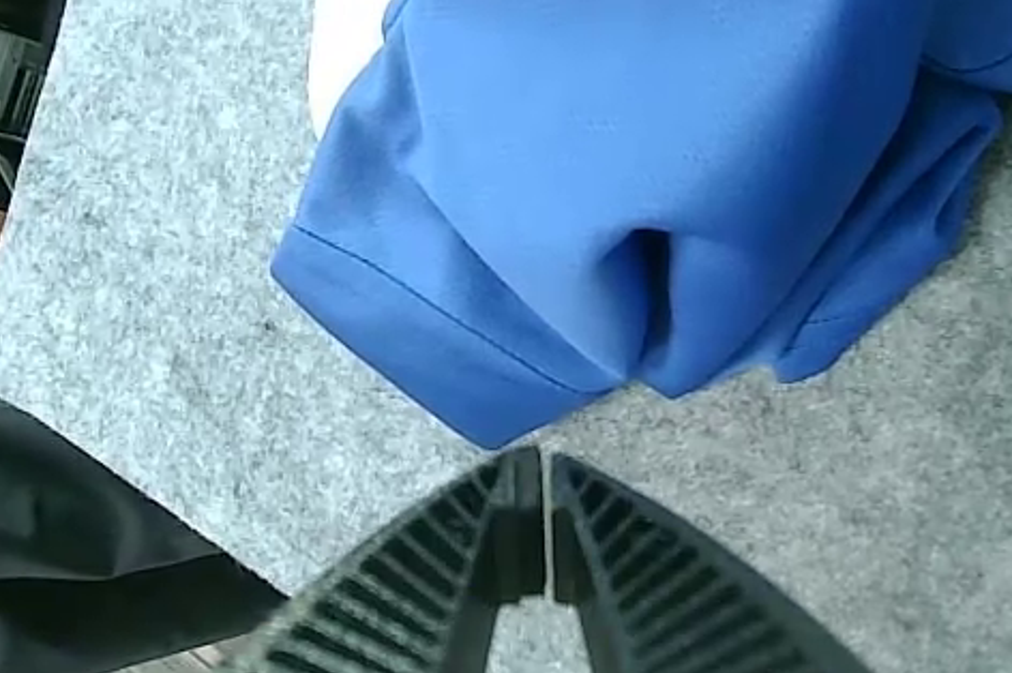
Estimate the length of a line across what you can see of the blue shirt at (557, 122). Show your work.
Actual size ≈ 15.8 cm
Endpoints: (314, 122), (1002, 122)
Size in pixels = 1002 − 314 = 688 px
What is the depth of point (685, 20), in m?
0.15
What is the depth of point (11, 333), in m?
0.39
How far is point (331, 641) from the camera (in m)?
0.10
